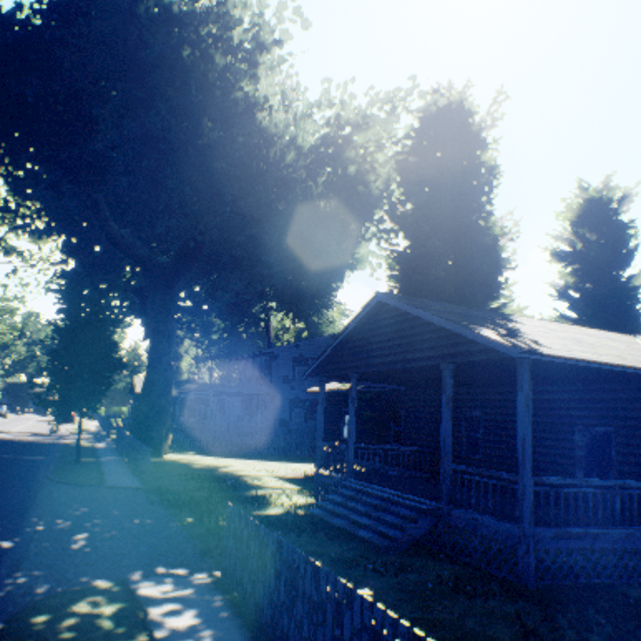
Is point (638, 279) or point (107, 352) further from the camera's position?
point (638, 279)

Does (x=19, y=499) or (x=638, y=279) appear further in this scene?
(x=638, y=279)

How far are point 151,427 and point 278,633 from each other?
89.5 ft

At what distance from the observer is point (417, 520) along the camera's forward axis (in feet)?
42.7

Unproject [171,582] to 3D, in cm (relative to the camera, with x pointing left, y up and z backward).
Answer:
(245, -425, -860)

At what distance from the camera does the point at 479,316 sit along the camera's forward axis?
15357 mm

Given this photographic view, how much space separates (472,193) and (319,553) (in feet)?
71.1

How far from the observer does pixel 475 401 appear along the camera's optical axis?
19899 millimetres

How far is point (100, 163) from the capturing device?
24.1m

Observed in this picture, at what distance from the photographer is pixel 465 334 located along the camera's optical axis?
12.3 metres

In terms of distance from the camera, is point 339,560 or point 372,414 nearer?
point 339,560

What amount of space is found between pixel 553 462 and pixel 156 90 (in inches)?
864

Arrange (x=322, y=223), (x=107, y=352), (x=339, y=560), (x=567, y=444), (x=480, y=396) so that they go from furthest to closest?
(x=322, y=223), (x=107, y=352), (x=480, y=396), (x=567, y=444), (x=339, y=560)

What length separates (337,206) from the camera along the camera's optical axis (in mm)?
26828

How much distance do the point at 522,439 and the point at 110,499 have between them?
11668 millimetres

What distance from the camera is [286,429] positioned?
1723 inches

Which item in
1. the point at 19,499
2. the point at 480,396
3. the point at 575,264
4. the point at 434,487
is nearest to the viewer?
the point at 19,499

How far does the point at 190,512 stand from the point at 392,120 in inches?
721

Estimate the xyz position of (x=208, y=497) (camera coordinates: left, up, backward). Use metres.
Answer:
(3.72, -5.77, -17.31)

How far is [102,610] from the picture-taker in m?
7.13

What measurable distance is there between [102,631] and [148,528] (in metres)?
6.21

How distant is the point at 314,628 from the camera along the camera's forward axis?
5834 mm

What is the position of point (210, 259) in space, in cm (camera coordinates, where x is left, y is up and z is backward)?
(737, 404, -3451)
